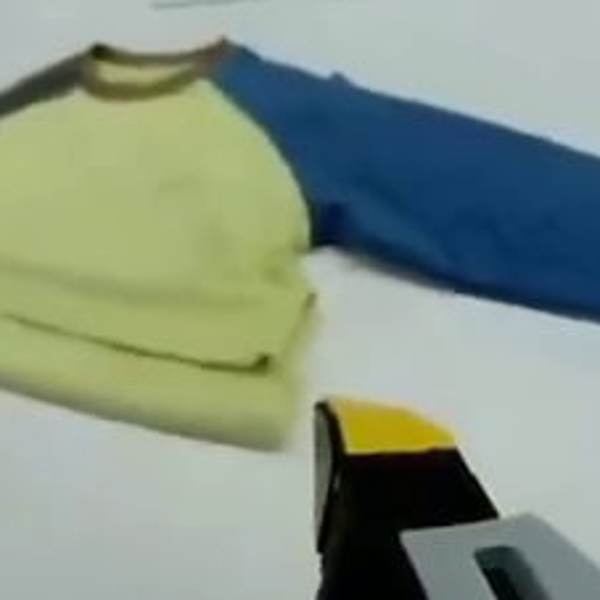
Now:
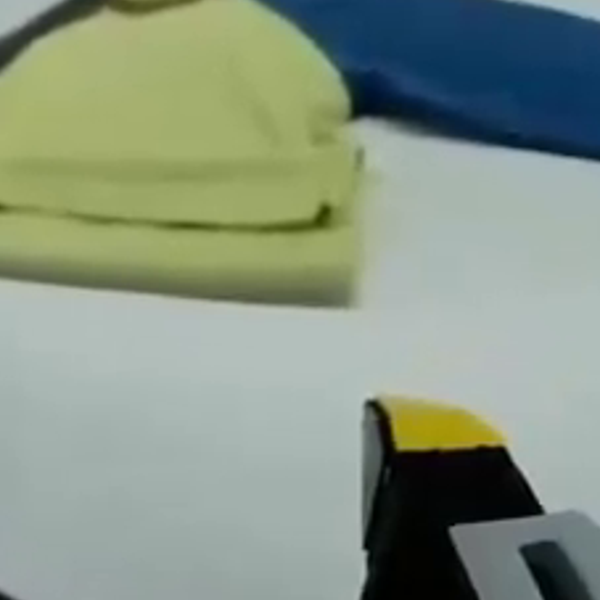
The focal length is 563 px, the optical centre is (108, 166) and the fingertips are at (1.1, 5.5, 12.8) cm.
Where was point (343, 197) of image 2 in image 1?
[285, 348]
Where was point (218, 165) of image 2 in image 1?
[165, 290]
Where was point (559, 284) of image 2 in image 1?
[500, 449]
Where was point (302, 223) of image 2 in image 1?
[243, 366]
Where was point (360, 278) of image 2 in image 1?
[296, 429]
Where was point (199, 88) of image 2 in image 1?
[158, 197]
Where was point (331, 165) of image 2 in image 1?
[278, 309]
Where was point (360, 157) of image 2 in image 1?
[311, 300]
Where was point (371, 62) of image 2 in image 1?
[339, 186]
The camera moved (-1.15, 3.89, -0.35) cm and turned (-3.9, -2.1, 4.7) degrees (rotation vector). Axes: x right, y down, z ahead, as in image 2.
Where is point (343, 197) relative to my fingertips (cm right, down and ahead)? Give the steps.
Match in image 1: (285, 348)
Lens distortion: too large to triangulate
Depth by eye ≈ 22.9 cm
Right of the camera ≈ 10.2 cm
Down from the camera ≈ 1.4 cm
From the fingertips = (right, down, depth) - fingertips = (10.2, 1.4, 22.9) - (1.1, 5.5, 12.8) = (9.1, -4.1, 10.1) cm
If I closed now, would that point be between the fingertips? no
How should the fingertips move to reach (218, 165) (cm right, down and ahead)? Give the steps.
Match in image 1: (165, 290)
Lens distortion: small
Corrected for the turn = (165, 290) rotated by (3.9, 2.1, -4.7) degrees = (193, 245)
Parallax in y = 245 - 165 = 80 px
Pixels from centre = 245 - 166 = 79 px
Depth = (focal length · move down - pixels from centre · move ahead) / parallax = (563 · 3.89 - 79 · (-0.35)) / 80 = (2190.07 - (-27.65)) / 80 = 2217.72 / 80 = 27.7 cm
Right of the camera = (x - centre x) · depth / focal length = (218 - 108) · 27.7 / 563 = 5.4 cm
Down from the camera = (y - centre y) · depth / focal length = (165 - 166) · 27.7 / 563 = 0.0 cm
From the fingertips = (right, down, depth) - fingertips = (5.4, 0.0, 27.7) - (1.1, 5.5, 12.8) = (4.3, -5.5, 14.9) cm
If I closed now, would that point be between the fingertips? no
